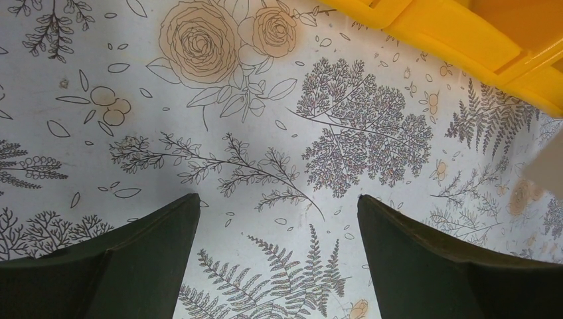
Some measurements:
[request] The yellow bin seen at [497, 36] right of the gripper? Return a boolean.
[reply] True
[request] how far do the fingers have to go forward to get to the yellow bin
Use a full sentence.
[reply] Along the gripper's pointing direction, the yellow bin lies ahead of the fingertips by 8.7 centimeters.
